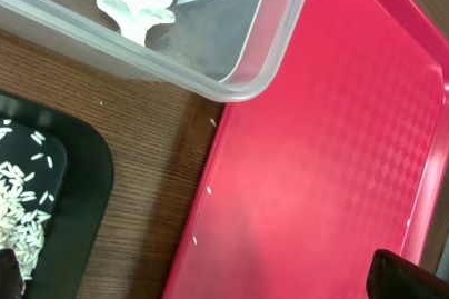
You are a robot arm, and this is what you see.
90mm forward along the gripper axis — would that still leave it short of the red tray at [323, 173]? Reply YES or NO.
Answer:
YES
Report fingertip-to-black tray at [87, 186] range. Answer in millimeters.
Answer:
That's about 86mm.
The red tray at [323, 173], relative to the gripper: left side or right side?
Answer:
From what I can see, right.
